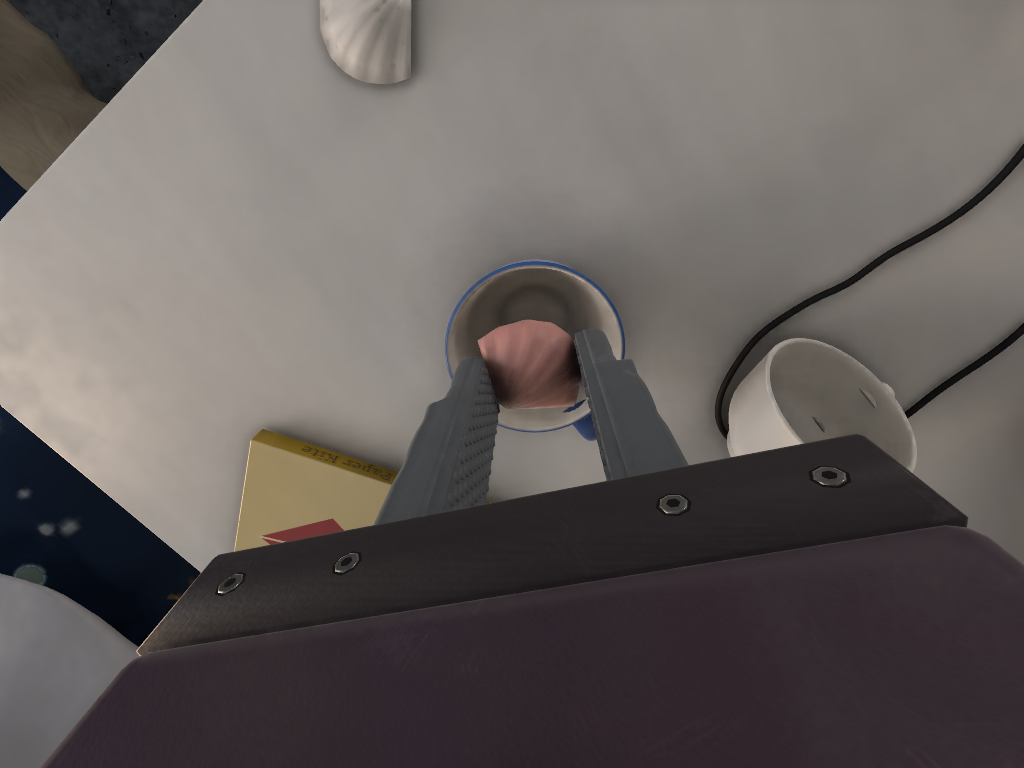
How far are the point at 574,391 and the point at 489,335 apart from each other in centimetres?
4.1

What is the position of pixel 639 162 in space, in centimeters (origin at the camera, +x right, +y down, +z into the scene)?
(6.1, -10.5, 22.1)

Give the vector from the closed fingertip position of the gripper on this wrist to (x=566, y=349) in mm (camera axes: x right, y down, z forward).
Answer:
(11, -8, -10)

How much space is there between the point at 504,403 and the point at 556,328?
0.035 metres

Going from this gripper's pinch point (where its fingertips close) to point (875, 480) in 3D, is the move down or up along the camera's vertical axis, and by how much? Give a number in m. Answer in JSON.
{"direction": "down", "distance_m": 0.018}

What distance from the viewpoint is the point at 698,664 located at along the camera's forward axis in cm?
4.5

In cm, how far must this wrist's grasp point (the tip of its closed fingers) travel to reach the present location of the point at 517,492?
14.0

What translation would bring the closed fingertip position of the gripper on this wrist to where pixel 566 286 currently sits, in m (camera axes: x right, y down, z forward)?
(0.018, -0.043, 0.046)

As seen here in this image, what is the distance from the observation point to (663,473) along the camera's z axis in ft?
0.238

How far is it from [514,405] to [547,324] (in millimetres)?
34

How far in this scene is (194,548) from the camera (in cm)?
33.6

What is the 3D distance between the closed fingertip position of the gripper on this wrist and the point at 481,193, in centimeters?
10.2

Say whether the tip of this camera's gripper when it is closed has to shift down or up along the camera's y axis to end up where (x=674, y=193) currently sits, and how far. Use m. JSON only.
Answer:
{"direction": "up", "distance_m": 0.087}

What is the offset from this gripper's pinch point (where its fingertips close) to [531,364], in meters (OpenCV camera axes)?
(-0.002, -0.002, -0.013)

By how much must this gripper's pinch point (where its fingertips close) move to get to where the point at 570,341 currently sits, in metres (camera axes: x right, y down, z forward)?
(0.013, -0.011, -0.009)

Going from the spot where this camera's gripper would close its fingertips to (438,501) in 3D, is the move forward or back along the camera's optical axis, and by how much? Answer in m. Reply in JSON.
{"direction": "back", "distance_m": 0.084}

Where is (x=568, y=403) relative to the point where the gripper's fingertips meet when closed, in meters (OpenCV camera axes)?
(0.013, 0.013, 0.001)

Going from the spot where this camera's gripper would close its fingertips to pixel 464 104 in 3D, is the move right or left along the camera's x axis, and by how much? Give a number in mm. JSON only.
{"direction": "left", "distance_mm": 31}

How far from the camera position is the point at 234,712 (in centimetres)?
5.3

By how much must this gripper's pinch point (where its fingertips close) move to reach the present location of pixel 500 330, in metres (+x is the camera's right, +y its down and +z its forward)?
(-0.014, -0.015, -0.010)
